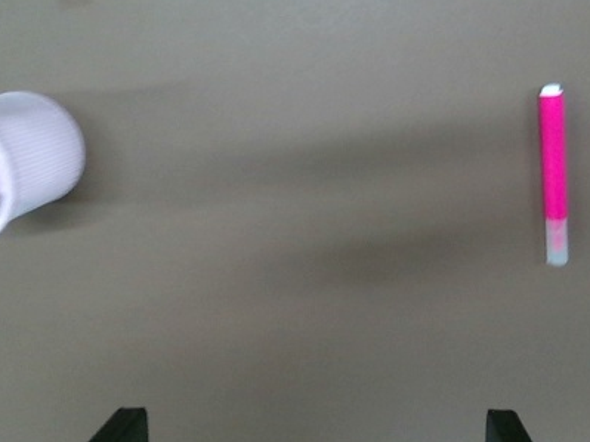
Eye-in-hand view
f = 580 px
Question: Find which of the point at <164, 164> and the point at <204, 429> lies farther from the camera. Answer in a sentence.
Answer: Of the point at <164, 164> and the point at <204, 429>, the one with the larger depth is the point at <204, 429>.

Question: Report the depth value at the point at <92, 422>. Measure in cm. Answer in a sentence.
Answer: Looking through the camera, the point at <92, 422> is about 50.0 centimetres away.

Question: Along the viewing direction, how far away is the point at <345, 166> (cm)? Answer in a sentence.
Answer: The point at <345, 166> has a depth from the camera of 41.2 centimetres.

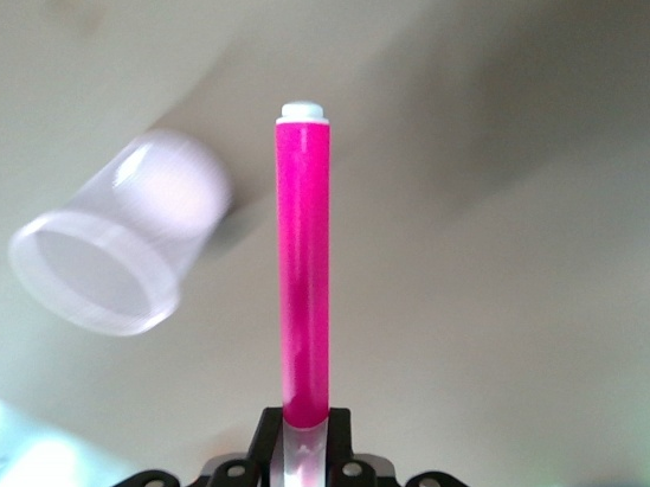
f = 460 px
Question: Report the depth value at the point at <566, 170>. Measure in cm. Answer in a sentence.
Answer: Looking through the camera, the point at <566, 170> is about 26.5 centimetres away.

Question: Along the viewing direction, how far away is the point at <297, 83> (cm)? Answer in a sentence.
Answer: The point at <297, 83> has a depth from the camera of 26.5 centimetres.

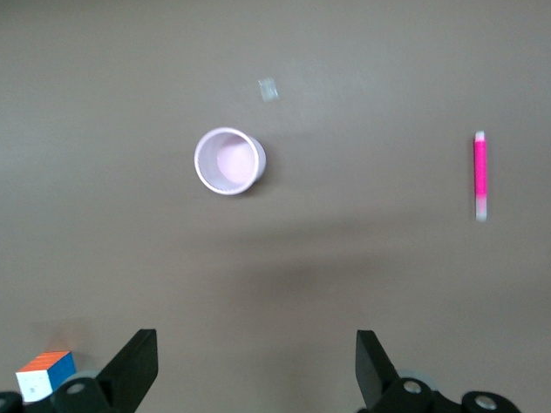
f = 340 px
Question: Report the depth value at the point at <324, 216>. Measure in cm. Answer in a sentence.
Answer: Looking through the camera, the point at <324, 216> is about 55.6 centimetres away.

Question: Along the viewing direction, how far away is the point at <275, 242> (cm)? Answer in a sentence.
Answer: The point at <275, 242> has a depth from the camera of 57.2 centimetres.

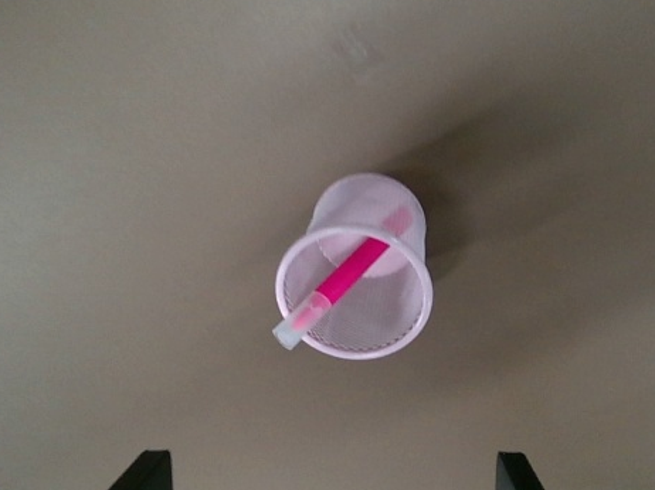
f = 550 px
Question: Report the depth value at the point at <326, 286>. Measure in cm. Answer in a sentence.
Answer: Looking through the camera, the point at <326, 286> is about 32.8 centimetres away.

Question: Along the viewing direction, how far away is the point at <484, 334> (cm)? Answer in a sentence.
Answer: The point at <484, 334> has a depth from the camera of 42.4 centimetres.

